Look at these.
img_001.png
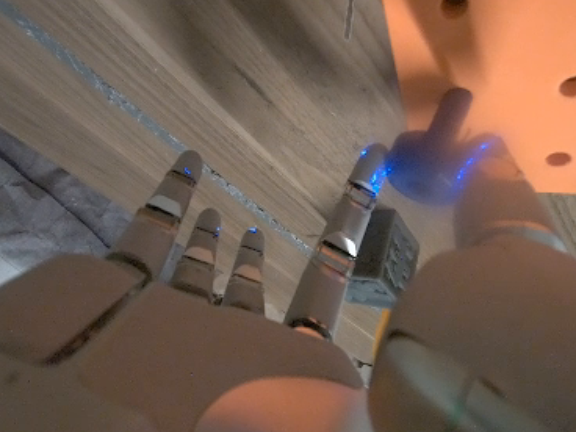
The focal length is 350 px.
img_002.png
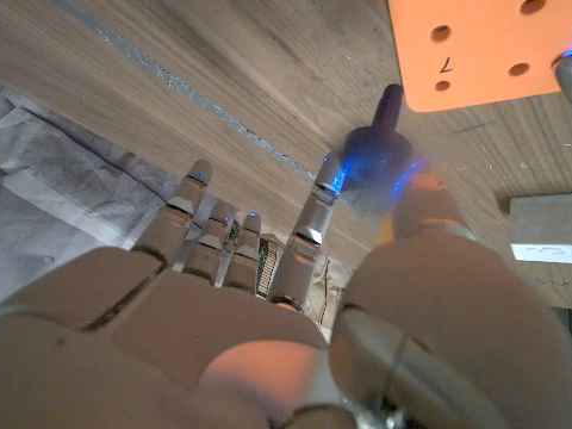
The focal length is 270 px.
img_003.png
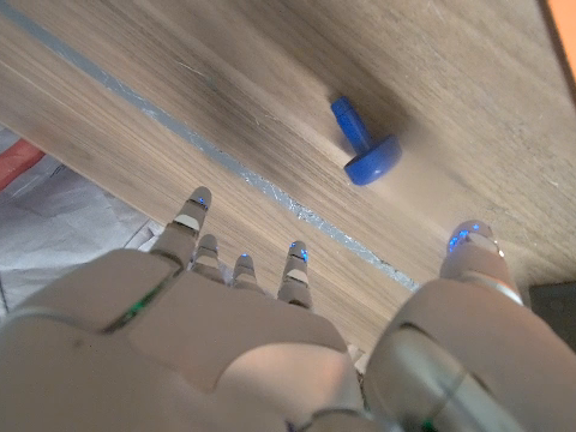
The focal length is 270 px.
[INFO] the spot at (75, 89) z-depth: 10.1 inches
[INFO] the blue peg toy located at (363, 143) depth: 6.5 inches
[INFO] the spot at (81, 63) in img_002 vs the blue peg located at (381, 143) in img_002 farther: the spot at (81, 63) in img_002
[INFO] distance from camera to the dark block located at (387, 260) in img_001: 9.7 inches
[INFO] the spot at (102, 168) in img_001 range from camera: 15.5 inches
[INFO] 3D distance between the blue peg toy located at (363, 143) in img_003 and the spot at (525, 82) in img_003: 2.9 inches
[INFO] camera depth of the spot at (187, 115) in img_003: 8.9 inches
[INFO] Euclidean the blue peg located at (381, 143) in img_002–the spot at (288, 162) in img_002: 9.3 inches
